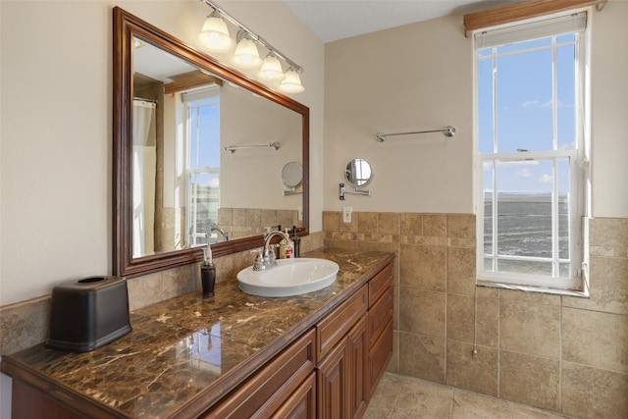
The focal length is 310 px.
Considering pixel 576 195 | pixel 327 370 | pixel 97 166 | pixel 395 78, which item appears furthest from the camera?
pixel 395 78

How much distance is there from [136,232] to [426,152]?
1.86m

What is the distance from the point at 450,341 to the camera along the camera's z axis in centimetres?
215

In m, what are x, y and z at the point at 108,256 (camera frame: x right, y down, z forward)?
(-0.69, 0.16, 1.06)

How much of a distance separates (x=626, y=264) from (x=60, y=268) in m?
2.62

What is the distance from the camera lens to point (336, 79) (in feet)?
8.23

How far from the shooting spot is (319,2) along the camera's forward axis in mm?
2016

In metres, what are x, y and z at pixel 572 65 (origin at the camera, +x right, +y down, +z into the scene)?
(1.62, -0.90, 1.95)

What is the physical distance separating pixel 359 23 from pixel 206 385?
2406mm

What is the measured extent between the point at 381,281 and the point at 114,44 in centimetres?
174

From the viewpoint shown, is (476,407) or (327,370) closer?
(327,370)

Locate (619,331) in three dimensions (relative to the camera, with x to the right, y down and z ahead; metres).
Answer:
(1.73, 0.69, 1.77)

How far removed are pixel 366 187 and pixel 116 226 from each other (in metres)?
1.72

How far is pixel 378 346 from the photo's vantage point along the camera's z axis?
1.90 m

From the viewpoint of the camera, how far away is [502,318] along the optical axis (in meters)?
2.02

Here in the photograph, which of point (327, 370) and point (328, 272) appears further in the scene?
point (328, 272)

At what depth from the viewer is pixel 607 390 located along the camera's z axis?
1804 mm

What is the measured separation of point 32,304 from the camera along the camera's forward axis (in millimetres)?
862

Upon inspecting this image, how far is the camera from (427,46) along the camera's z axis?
7.23ft

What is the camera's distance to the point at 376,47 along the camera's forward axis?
2365 millimetres

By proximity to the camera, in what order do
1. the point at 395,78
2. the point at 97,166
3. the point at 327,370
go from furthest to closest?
the point at 395,78 > the point at 327,370 > the point at 97,166

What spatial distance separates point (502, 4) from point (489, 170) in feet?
3.46
